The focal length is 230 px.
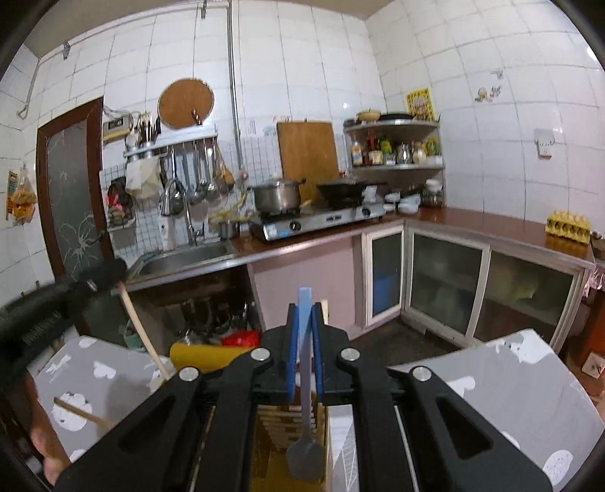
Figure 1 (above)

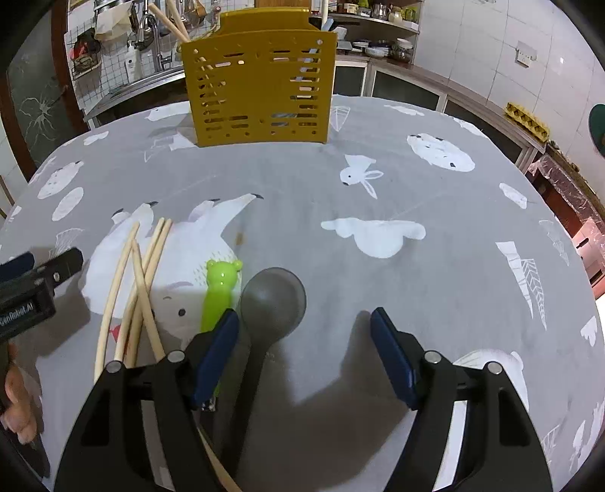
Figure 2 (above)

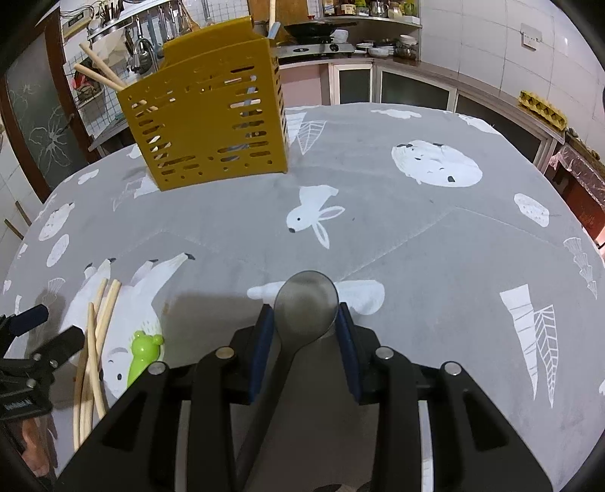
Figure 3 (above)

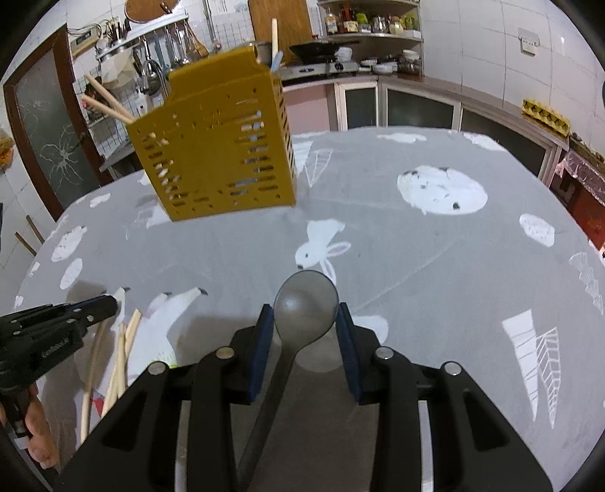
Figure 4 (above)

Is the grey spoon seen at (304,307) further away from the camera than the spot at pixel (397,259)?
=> No
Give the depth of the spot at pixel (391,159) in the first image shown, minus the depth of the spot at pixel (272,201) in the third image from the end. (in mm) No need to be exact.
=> 1337 mm
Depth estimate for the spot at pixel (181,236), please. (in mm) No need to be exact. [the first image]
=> 1307 mm
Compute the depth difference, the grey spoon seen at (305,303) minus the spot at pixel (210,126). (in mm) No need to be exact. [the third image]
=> -53 mm
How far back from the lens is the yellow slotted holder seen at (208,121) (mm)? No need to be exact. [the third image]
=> 172 mm
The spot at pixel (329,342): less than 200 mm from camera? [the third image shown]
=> Yes
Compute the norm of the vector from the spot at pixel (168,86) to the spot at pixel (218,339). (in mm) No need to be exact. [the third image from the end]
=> 1102 mm
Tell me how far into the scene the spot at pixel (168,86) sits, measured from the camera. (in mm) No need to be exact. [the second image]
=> 697 mm
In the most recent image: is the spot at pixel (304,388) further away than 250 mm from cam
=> No
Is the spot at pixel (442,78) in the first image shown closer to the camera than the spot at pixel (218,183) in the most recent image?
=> No
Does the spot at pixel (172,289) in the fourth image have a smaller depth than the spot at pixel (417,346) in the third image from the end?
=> No
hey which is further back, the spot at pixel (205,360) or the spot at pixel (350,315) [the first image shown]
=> The spot at pixel (350,315)
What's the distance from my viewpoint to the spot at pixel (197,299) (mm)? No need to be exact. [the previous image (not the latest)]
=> 137 mm
